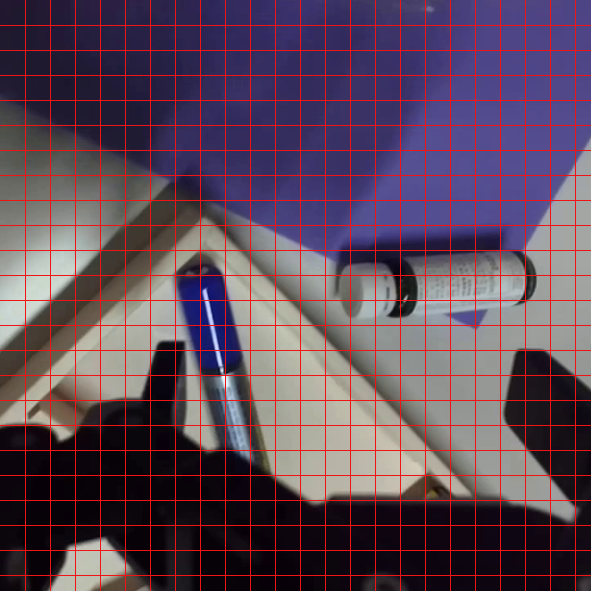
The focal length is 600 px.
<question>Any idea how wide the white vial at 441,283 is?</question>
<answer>2.4 cm</answer>
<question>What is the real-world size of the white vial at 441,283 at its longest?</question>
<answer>8.1 cm</answer>
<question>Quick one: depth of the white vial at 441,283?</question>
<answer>23.2 cm</answer>
